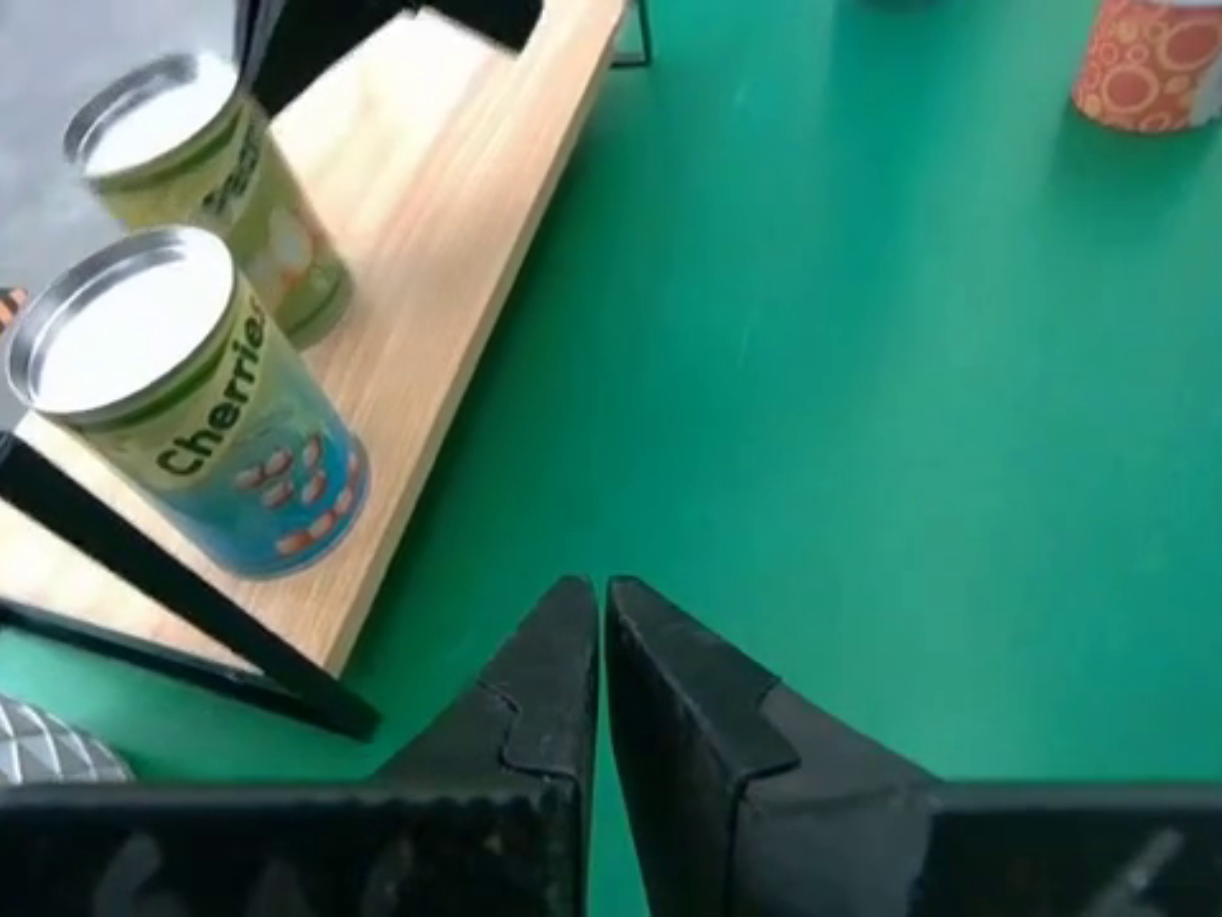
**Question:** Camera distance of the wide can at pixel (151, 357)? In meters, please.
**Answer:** The wide can at pixel (151, 357) sits about 0.21 meters away.

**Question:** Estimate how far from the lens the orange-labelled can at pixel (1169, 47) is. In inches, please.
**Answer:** The orange-labelled can at pixel (1169, 47) sits about 13 inches away.

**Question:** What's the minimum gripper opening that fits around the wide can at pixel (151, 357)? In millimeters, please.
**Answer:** About 58 millimeters.

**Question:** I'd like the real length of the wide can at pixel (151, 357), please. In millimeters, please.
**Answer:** 111 millimeters end to end.

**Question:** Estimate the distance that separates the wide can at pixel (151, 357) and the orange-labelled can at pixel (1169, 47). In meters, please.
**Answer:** The distance is about 0.39 meters.

